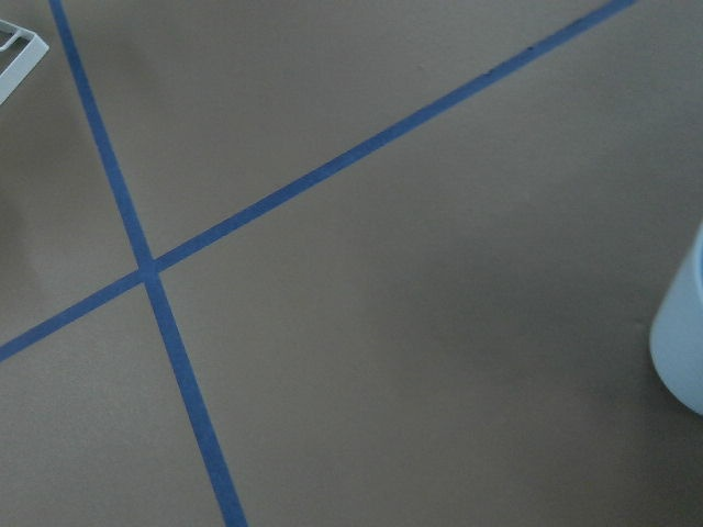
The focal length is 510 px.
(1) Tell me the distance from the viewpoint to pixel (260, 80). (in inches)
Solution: 13.6
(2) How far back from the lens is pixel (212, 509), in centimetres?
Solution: 24.4
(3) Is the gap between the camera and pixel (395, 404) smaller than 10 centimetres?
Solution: No
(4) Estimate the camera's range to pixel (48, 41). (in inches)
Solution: 16.2
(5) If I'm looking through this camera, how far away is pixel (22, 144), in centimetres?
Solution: 37.0
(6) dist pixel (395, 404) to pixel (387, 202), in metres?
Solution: 0.111
